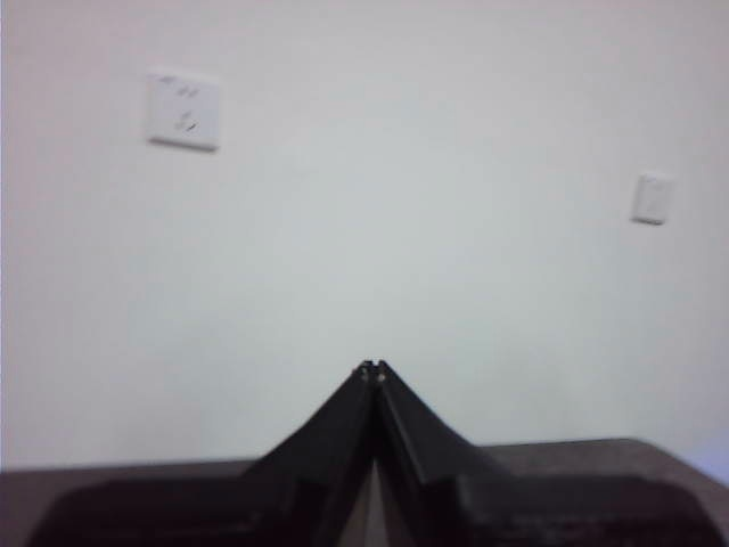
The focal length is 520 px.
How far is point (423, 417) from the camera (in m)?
0.099
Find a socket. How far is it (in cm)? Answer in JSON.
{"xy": [183, 111], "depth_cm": 71.1}
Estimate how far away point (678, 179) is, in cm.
104.7
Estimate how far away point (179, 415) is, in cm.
77.5
